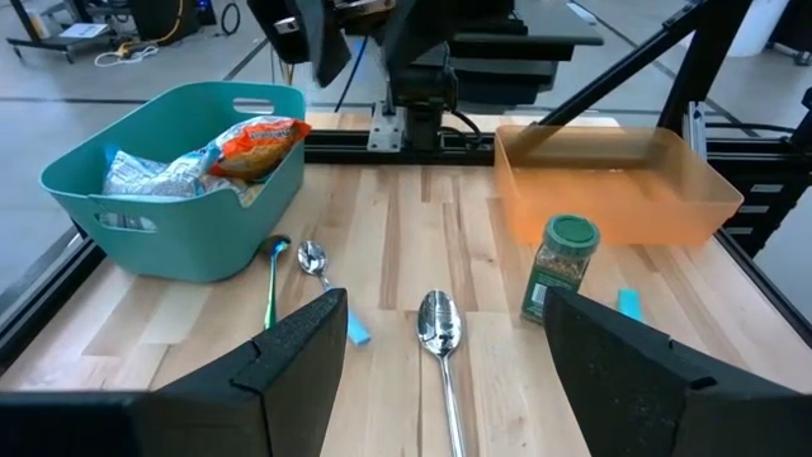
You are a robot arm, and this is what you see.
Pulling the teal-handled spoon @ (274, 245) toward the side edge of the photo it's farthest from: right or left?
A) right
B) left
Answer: A)
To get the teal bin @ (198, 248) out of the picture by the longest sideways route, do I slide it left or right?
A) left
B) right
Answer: B)
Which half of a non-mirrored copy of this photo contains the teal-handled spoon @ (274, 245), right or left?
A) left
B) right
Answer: A)
